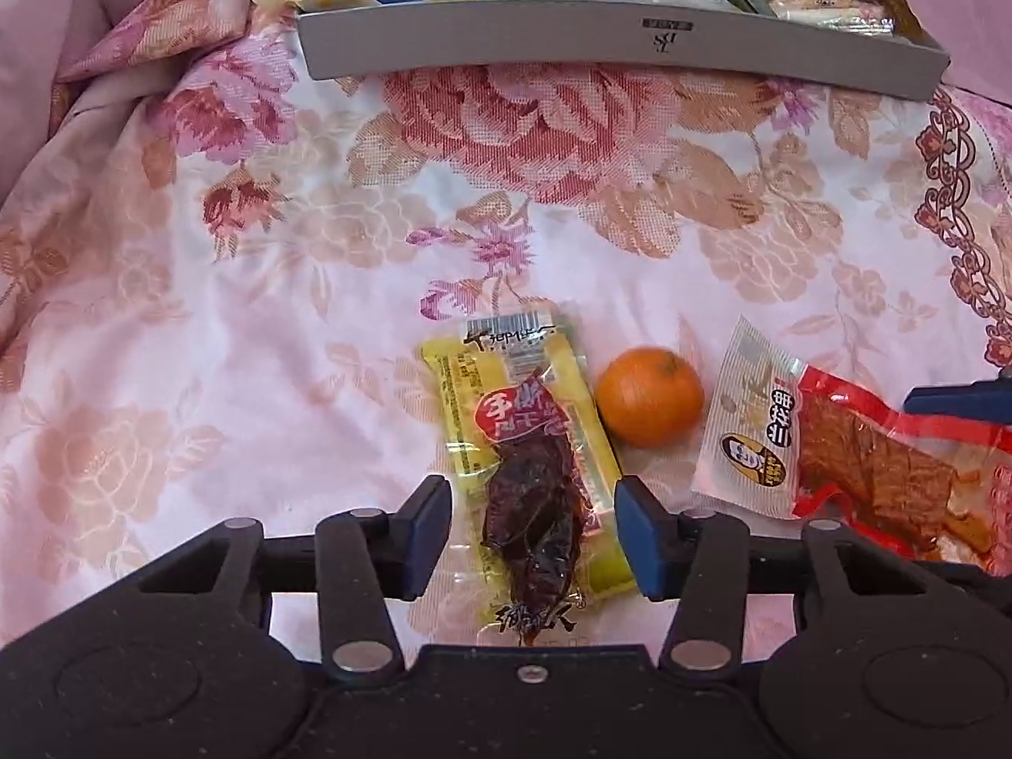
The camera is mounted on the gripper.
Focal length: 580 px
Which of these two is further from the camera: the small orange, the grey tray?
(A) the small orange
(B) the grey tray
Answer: B
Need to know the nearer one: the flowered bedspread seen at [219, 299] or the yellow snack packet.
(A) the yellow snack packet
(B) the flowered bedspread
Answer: A
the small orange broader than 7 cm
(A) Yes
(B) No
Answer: B
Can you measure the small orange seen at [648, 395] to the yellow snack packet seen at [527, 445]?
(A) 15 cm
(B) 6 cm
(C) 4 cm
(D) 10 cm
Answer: C
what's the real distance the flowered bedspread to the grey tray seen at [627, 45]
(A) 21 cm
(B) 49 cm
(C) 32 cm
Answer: A
